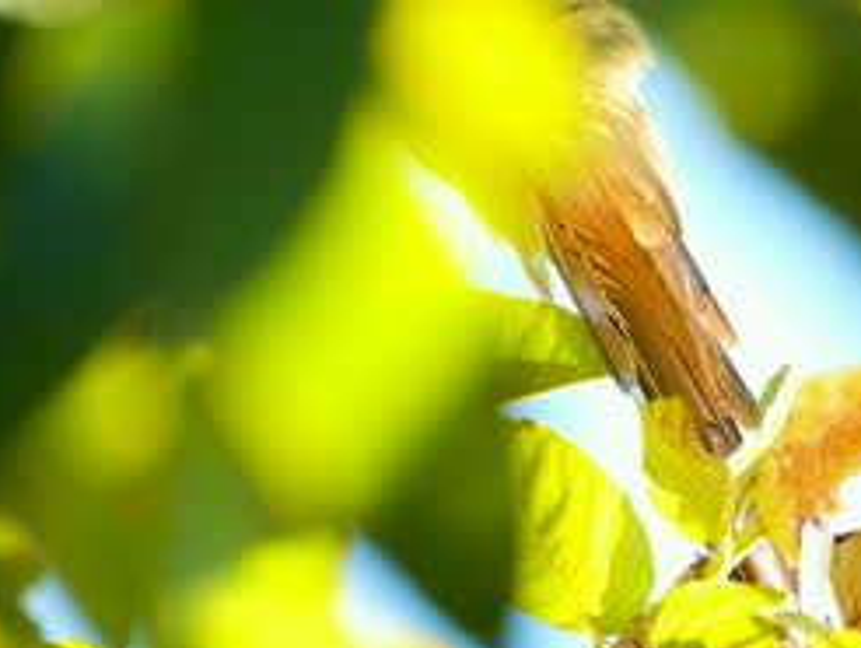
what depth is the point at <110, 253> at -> It's roughly 32.4 centimetres from the lens.
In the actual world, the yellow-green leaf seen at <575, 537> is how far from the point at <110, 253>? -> approx 34.6 centimetres
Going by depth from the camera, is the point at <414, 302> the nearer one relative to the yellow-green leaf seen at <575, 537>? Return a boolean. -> true
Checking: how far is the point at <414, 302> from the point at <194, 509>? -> Around 3.3 centimetres, point to point.
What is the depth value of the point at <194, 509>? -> That's 33.5 centimetres.
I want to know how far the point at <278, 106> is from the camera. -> It's 33.0 centimetres away.
